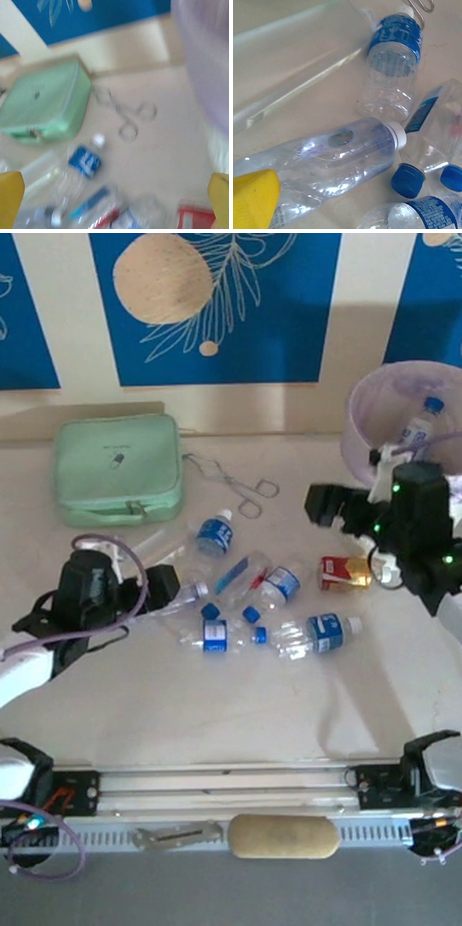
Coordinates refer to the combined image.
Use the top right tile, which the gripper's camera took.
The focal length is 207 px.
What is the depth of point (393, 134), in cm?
20.8
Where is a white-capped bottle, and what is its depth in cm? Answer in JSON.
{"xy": [331, 155], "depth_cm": 15.7}
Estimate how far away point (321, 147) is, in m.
0.155
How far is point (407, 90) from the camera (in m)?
0.210
